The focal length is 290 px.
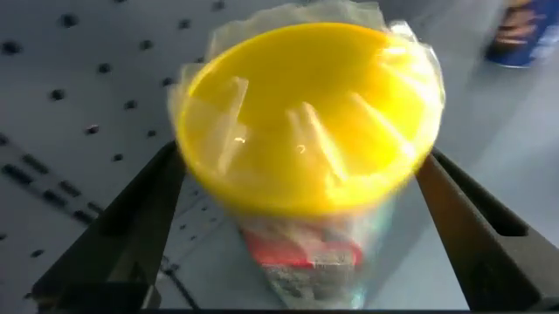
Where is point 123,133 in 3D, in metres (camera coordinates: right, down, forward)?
(-0.099, -0.019, 0.182)

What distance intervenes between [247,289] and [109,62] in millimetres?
198

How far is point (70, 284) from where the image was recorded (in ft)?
0.214

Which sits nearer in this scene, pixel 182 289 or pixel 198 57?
pixel 198 57

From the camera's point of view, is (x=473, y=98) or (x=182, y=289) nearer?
(x=182, y=289)

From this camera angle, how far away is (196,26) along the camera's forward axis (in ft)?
0.595

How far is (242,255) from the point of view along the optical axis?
0.268 metres

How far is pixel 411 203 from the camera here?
275 millimetres

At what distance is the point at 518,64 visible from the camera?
361 millimetres

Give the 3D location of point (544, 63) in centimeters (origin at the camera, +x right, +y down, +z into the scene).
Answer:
(33.8, -12.9, 36.8)

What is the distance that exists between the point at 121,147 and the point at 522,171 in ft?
1.143

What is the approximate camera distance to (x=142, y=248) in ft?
0.276

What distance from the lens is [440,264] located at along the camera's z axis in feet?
0.778

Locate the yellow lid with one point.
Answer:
(305, 113)

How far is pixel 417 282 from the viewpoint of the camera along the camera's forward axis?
232 mm

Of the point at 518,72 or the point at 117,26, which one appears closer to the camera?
the point at 117,26

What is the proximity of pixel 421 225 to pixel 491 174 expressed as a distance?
0.094 meters

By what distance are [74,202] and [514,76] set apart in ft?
1.573
